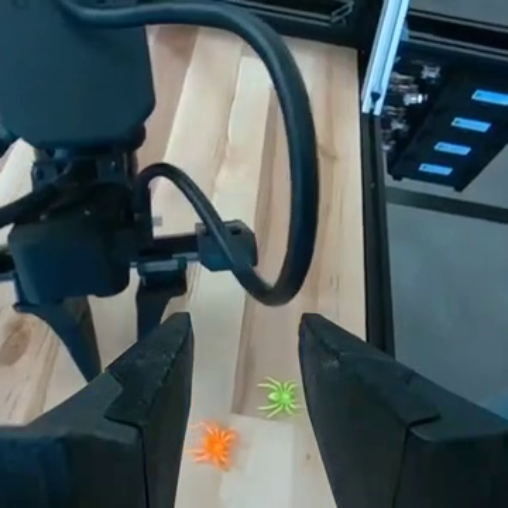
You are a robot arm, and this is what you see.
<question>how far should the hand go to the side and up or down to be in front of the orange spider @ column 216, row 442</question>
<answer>Left 0.6 centimetres, down 15.9 centimetres.</answer>
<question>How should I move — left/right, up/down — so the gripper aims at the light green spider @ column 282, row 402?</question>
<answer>Right 4.0 centimetres, down 14.6 centimetres.</answer>
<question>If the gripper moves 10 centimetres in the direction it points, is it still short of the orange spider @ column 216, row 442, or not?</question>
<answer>Yes.</answer>
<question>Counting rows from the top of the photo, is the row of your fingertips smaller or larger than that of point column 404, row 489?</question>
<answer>Smaller.</answer>
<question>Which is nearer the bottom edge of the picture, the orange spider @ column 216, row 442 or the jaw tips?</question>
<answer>The orange spider @ column 216, row 442.</answer>
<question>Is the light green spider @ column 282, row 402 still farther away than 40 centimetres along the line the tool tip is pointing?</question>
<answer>No.</answer>
